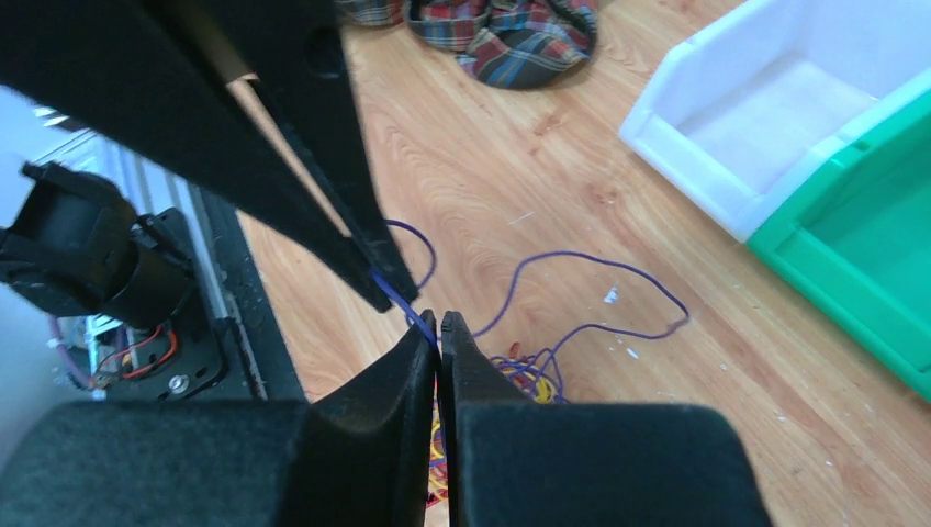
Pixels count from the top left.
To back away from the white bin at (767, 92), should the gripper move toward the left or right side of the image? -> left
Does moving the white bin at (767, 92) to the image centre require decreasing its x-coordinate? -> yes
